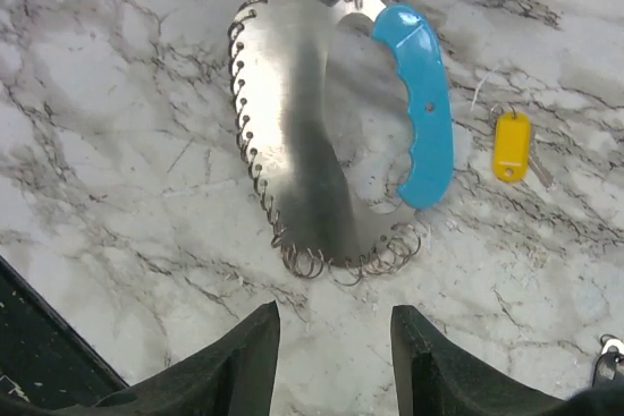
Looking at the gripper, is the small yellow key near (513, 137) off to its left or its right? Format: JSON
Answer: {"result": "right"}
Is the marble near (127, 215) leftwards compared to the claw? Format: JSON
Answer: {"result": true}
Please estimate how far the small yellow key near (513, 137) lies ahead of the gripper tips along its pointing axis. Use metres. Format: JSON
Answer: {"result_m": 0.164}
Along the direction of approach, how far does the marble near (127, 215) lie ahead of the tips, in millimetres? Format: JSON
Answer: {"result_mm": 145}
